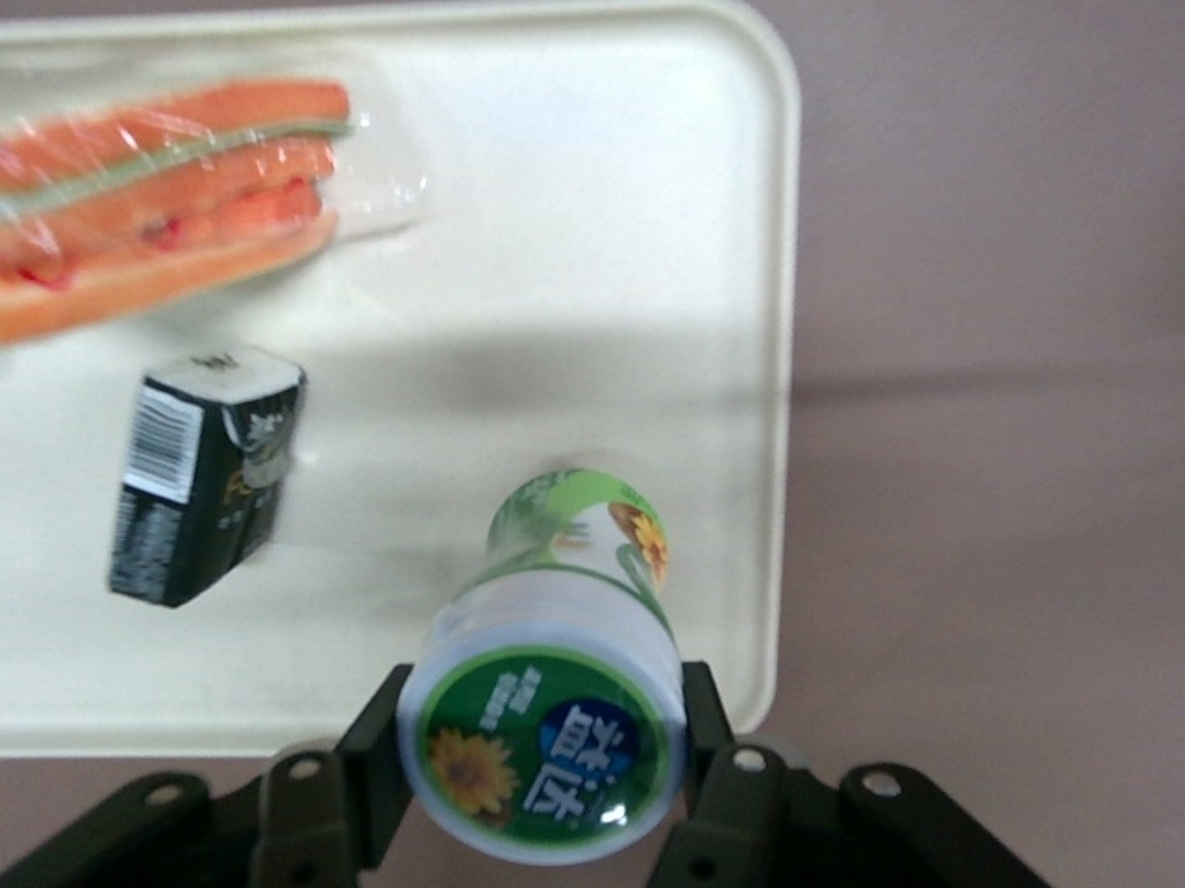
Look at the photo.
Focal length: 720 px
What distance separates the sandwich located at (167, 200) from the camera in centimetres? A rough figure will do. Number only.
17
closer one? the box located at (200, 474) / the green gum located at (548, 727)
green gum
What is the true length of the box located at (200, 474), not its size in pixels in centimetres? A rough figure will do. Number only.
8
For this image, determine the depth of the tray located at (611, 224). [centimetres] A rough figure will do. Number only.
23
